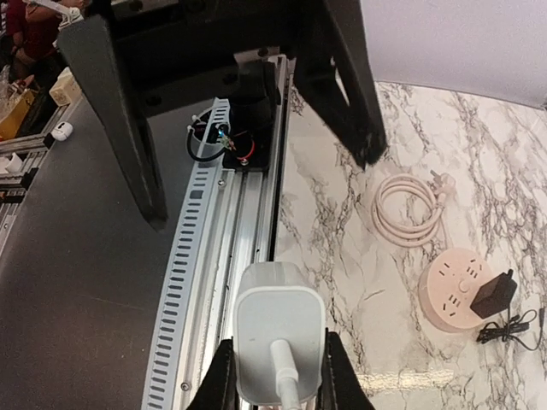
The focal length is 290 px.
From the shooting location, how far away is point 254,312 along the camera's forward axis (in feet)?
0.263

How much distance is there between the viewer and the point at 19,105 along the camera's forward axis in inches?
28.44

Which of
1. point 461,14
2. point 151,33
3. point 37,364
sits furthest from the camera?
point 461,14

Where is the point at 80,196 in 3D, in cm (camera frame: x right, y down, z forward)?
(-32.1, -1.1, 44.2)

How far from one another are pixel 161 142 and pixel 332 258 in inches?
13.53

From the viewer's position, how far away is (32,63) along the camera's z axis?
1835 millimetres

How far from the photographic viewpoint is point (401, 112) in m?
0.475

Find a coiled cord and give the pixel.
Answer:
[409,210]

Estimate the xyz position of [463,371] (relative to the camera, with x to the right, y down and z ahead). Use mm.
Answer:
(231, 198, 253)

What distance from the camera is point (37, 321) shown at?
1.076ft

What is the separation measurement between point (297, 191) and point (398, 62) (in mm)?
414

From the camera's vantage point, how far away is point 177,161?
18.01 inches

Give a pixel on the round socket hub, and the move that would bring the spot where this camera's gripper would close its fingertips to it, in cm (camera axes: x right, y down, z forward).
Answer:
(454, 286), offset (21.4, 4.4, 19.0)

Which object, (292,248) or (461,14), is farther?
(461,14)

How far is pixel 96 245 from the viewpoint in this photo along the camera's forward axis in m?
0.389

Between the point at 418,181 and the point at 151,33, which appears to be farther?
the point at 418,181

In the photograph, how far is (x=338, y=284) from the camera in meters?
0.332

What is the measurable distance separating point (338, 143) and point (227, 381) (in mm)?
420

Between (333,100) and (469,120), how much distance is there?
1.622ft

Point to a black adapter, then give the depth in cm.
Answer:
[492, 295], 22.9 cm

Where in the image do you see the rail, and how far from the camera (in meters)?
[214,256], 0.363 meters
